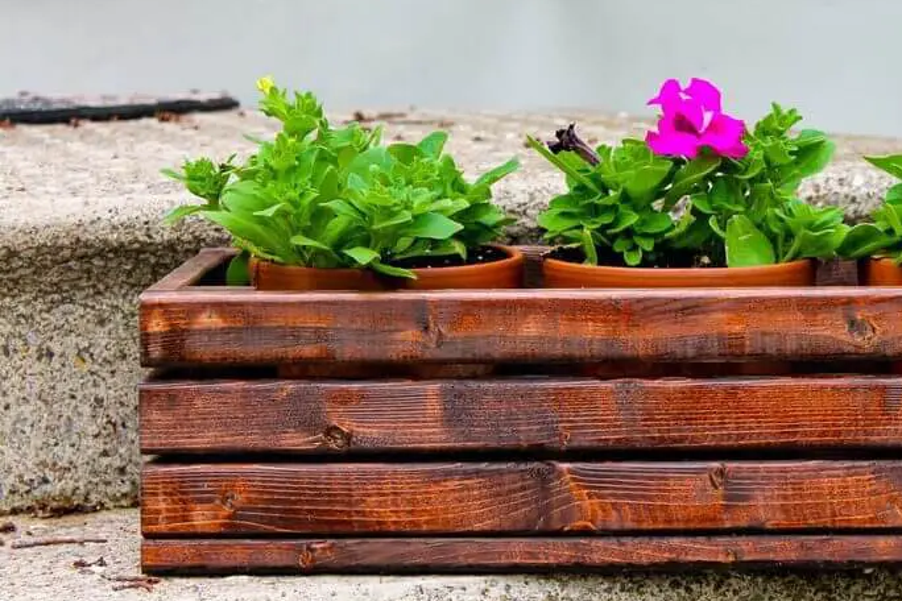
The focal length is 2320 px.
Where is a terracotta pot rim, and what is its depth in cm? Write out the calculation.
Position in the image: (682, 273)
Endpoints: (545, 273), (814, 276)
Size in pixels = √((814 − 545)² + (276 − 273)²) = 269 px
Physical size ≈ 15.7 cm
Distance from the camera = focal length × physical size ÷ size in pixels = 2320 × 15.7 ÷ 269 = 135.4 cm
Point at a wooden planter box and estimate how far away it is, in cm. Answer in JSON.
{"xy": [691, 427], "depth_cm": 131.3}
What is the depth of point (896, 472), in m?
1.318
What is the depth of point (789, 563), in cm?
132.7
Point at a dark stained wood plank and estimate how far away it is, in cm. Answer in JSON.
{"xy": [683, 415], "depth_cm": 131.2}
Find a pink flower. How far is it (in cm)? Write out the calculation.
Position in the image: (694, 123)
Endpoints: (648, 102), (744, 144)
Size in pixels = √((744 − 648)² + (144 − 102)²) = 105 px
Physical size ≈ 6.2 cm
Distance from the camera = focal length × physical size ÷ size in pixels = 2320 × 6.2 ÷ 105 = 137.0 cm
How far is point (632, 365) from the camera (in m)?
1.318
